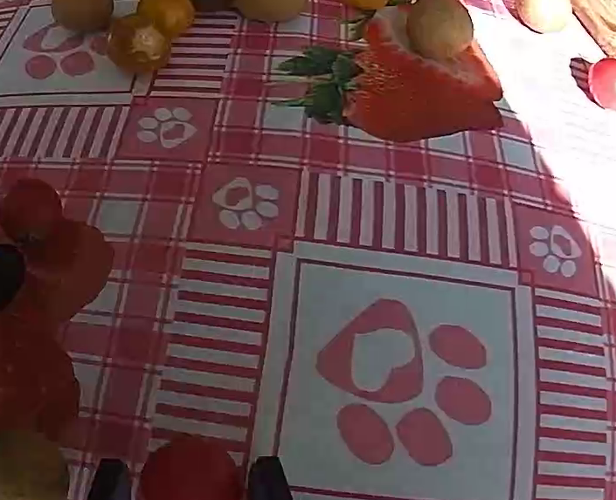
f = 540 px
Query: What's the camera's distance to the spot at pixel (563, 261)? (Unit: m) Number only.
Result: 0.156
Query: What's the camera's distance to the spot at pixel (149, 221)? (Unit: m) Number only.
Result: 0.151
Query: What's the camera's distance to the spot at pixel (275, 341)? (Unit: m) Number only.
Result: 0.137
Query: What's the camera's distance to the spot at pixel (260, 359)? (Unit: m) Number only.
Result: 0.134
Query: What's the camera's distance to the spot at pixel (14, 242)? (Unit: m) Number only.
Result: 0.146
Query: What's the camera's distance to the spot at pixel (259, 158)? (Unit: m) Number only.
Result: 0.164
